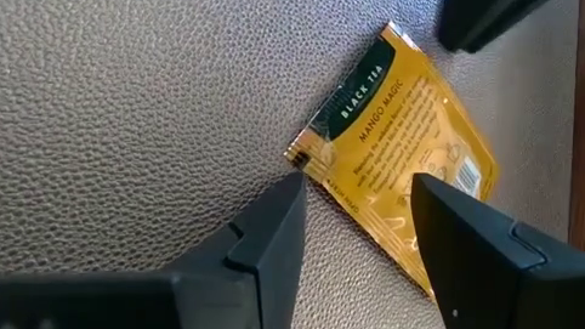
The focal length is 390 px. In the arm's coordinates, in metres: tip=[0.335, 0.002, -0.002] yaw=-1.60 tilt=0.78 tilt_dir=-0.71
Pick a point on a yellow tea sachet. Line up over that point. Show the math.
Yellow tea sachet: pixel (388, 131)
Going straight down, the gripper lands at: (351, 188)
Gap right in the image: about 0.013 m
Gap up in the image: about 0.017 m
Image right, in the arm's axes = (cos(yaw), sin(yaw)) = (cos(-1.60), sin(-1.60)) = (-0.029, -1.000)
Image up, in the arm's axes = (-sin(yaw), cos(yaw)) = (1.000, -0.029)
Move = gap right * image right + gap up * image up = 0.013 * (-0.029, -1.000) + 0.017 * (1.000, -0.029) = (0.017, -0.013) m
Target = tip + move = (0.335, 0.002) + (0.017, -0.013) = (0.352, -0.011) m
Length of the move = sqrt(0.017^2 + (-0.013)^2) = 0.021 m
Lined up already (within 0.02 m)? 0.021 >= 0.02, so no
